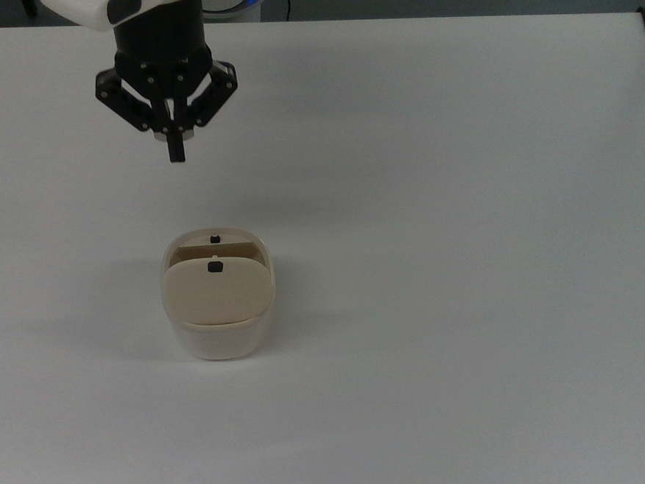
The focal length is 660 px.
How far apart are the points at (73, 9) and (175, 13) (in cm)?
8.3
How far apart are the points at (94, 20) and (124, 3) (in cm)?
2.7
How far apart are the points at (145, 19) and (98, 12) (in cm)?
5.8
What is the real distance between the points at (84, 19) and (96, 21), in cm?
0.9
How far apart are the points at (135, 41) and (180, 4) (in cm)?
4.6
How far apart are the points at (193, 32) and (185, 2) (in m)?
0.02
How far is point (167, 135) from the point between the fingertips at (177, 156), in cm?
3.7
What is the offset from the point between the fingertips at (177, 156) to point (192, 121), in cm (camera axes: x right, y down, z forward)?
2.0, -2.6, -4.0
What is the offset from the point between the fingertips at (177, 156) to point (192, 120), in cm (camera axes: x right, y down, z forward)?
2.0, -2.7, -4.0
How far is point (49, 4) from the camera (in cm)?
46.6
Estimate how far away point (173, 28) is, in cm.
50.9
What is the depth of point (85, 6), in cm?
44.4
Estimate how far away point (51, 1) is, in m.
0.46
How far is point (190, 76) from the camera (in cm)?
57.1
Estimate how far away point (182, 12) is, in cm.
50.5
